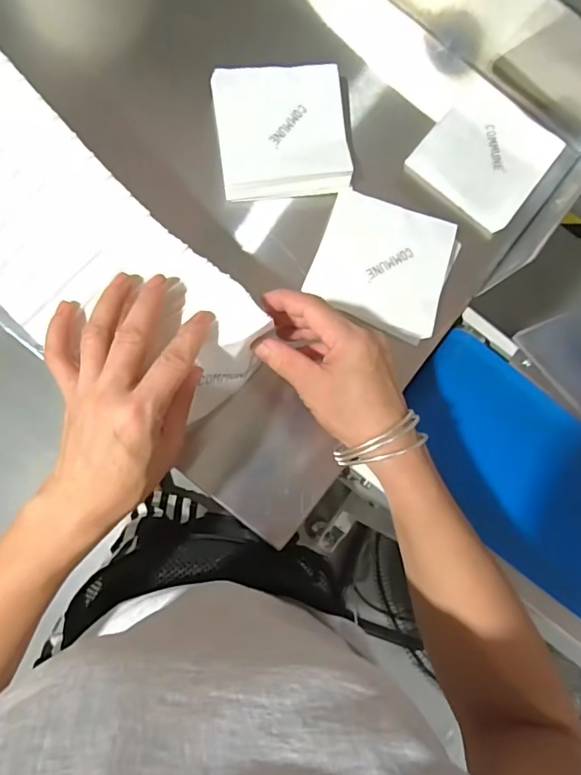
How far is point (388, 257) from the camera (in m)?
0.456
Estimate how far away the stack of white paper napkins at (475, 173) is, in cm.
50.3
